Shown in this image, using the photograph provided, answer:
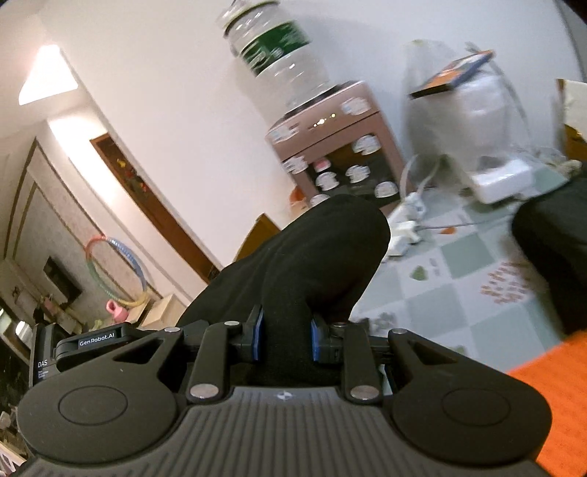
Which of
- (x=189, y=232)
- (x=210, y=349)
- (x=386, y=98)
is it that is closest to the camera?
(x=210, y=349)

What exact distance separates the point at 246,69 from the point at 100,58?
0.624 metres

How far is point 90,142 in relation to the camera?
219.4 centimetres

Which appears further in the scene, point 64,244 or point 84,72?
point 64,244

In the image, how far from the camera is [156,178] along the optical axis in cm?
96.8

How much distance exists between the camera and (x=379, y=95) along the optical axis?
2.259 ft

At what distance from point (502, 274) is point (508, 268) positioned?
0.055ft

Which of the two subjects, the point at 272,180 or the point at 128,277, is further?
the point at 128,277

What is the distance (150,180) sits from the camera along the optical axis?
38.46 inches

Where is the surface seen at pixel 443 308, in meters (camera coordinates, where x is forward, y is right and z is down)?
(0.405, 0.269, 0.105)

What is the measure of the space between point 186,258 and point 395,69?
2.882 meters

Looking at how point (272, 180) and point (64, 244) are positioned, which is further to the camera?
point (64, 244)

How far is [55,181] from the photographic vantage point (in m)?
2.080

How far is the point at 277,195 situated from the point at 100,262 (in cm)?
264.7

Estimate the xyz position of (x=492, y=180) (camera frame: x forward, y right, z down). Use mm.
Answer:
(431, 425, -136)

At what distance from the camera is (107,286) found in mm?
2787

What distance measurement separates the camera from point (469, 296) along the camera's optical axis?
38.4 cm

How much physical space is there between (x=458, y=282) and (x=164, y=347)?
0.494 m

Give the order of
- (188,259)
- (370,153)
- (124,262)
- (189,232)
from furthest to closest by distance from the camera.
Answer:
(188,259)
(124,262)
(189,232)
(370,153)

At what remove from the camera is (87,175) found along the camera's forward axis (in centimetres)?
207.0

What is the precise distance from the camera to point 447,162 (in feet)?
2.185

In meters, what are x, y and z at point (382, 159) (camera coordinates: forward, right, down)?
(0.608, 0.234, -0.210)

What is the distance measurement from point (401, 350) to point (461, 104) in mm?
512
